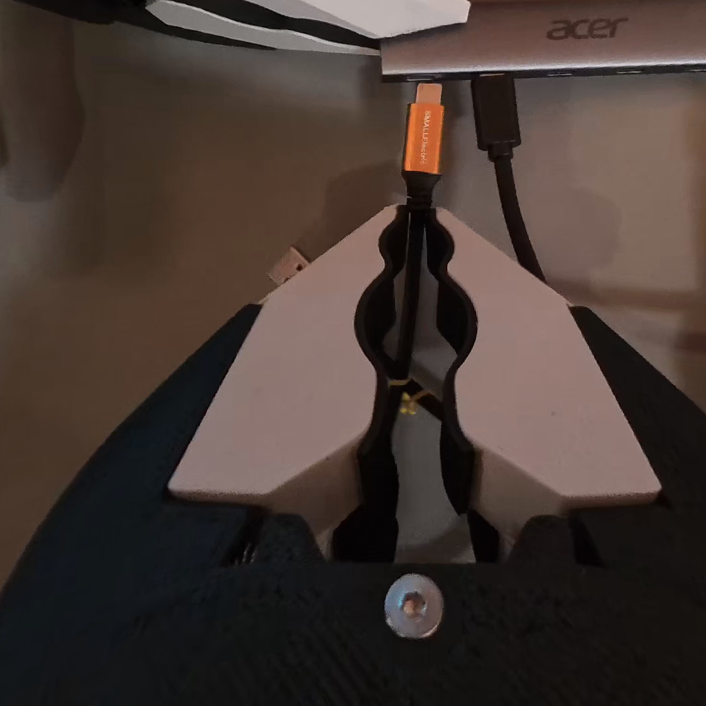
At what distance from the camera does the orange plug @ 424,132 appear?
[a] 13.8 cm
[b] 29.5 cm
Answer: a
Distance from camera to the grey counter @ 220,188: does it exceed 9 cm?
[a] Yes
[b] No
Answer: a
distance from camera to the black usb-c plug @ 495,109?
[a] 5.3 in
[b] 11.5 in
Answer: a
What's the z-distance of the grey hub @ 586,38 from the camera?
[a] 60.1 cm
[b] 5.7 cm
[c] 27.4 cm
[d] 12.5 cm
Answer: d
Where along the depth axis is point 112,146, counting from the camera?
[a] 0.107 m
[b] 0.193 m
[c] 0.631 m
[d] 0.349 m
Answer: b
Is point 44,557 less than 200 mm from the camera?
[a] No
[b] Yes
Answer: b
